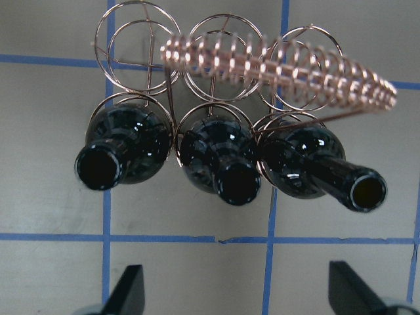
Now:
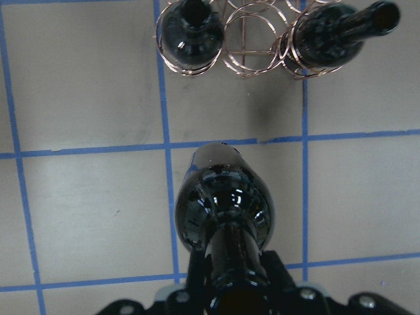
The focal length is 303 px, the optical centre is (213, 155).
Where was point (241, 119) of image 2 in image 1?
[198, 213]
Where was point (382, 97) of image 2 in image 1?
hidden
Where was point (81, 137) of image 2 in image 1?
[2, 220]
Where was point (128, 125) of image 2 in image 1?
[61, 210]
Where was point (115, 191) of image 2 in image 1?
[38, 286]
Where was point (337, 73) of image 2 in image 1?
hidden
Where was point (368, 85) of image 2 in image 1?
hidden
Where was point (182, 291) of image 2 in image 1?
on the gripper
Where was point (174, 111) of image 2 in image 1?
[118, 199]
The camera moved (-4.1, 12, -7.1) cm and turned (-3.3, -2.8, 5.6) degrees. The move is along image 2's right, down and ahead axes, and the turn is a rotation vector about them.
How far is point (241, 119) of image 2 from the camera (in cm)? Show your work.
Same point in image 1: (198, 213)
Lens distortion: small
With the camera's turn undone = (198, 213) rotated by (3.3, 2.8, -5.6) degrees = (218, 196)
Disparity in y = 196 - 119 = 77 px
Pixels from centre = 196 - 155 = 41 px
Depth = (focal length * move down - pixels from centre * move ahead) / disparity = (303 * 12 - 41 * (-7.1)) / 77 = (3636 - (-291.1)) / 77 = 3927.1 / 77 = 51.0 cm
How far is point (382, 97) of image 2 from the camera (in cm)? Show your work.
Same point in image 1: hidden, so can't triangulate
Depth ≈ 52.4 cm
